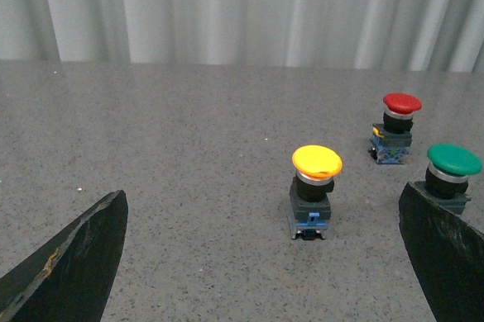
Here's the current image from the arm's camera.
**If the gripper were lined up over the yellow button at (316, 161) but meant to reach the green button at (452, 158), which way should it shift in the image, right or left?**
Right

**If the yellow button at (316, 161) and the green button at (452, 158) were packed into a tray keeping their left-to-right order from the photo, which end would the yellow button at (316, 161) go in, left or right?**
Left

